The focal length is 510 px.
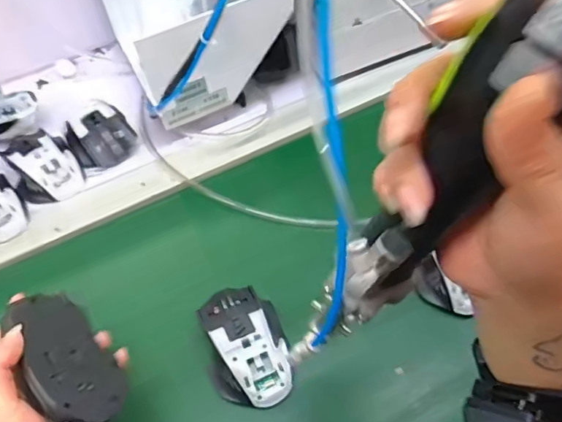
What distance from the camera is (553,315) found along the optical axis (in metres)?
0.229

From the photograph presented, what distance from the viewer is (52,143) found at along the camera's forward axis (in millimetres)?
598

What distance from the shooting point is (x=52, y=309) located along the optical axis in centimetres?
37.7

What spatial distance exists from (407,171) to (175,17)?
473mm

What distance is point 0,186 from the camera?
0.565 metres

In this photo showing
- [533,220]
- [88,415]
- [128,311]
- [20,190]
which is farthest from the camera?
[128,311]

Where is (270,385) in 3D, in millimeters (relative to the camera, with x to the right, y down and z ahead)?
(-10, 158, 447)

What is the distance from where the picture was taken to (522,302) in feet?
0.744

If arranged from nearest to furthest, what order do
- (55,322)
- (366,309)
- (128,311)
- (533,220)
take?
(533,220) → (366,309) → (55,322) → (128,311)

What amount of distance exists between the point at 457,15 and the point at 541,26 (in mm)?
30

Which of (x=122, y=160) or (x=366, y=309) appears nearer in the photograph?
(x=366, y=309)

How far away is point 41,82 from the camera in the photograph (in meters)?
0.715

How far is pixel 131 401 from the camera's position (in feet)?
2.186

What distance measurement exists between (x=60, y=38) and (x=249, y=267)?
0.388 m

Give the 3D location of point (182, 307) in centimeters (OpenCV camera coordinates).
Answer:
(-13.9, 13.8, 70.8)

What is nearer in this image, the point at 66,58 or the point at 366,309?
the point at 366,309

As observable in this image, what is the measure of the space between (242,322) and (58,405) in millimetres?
178

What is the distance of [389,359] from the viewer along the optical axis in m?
0.486

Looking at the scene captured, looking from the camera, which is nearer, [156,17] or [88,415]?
[88,415]

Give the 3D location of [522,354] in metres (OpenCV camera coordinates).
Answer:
(0.125, 0.075, 0.261)

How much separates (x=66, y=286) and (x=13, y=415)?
377 mm

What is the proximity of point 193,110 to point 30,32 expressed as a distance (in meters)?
0.245

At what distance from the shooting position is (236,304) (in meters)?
0.472
